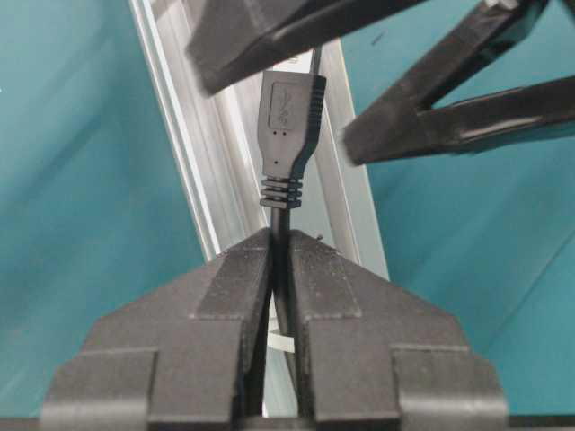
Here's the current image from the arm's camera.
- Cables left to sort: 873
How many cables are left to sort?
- 873 cables
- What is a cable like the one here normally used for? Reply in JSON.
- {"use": "connecting devices to carry data or power"}
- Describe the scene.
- A black gripper with segmented fingers is seen close up over a teal surface. A black cable with a USB symbol on its connector runs up the middle of the view. Behind it, a pale, silvery strip crosses the surface at a slant.
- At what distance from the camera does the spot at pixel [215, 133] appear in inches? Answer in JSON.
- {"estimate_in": 7.4}
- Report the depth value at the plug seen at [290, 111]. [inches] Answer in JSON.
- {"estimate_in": 5.8}
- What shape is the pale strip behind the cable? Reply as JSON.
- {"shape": "long and straight"}
